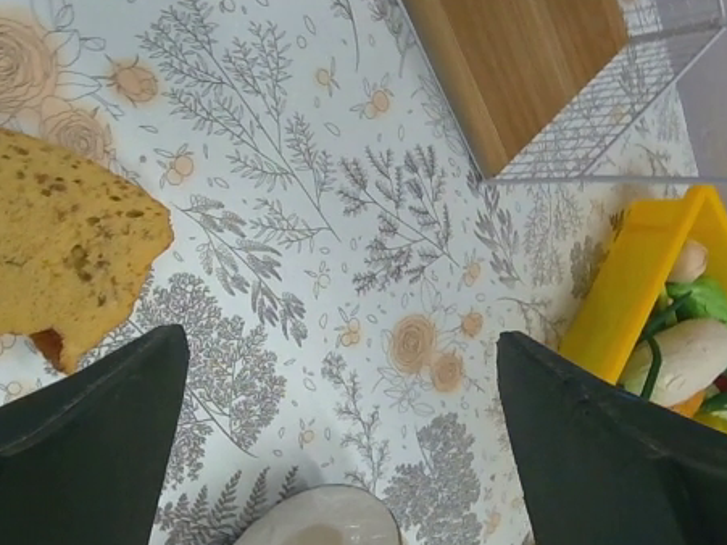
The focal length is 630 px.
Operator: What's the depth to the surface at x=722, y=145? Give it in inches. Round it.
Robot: The depth is 24 in.
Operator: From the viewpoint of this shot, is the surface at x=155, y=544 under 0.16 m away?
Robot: No
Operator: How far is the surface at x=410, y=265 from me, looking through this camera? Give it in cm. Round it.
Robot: I'd estimate 41 cm.
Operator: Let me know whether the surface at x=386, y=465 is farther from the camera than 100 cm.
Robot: No
